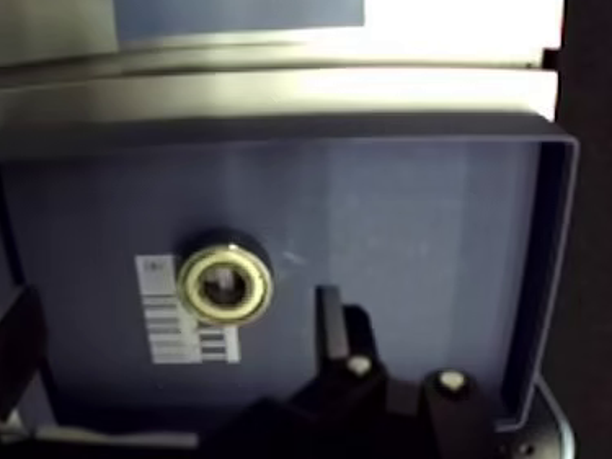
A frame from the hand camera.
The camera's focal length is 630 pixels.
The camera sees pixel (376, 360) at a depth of 5 inches.
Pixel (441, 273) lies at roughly 9 inches from the camera.
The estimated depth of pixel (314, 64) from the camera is 8 inches.
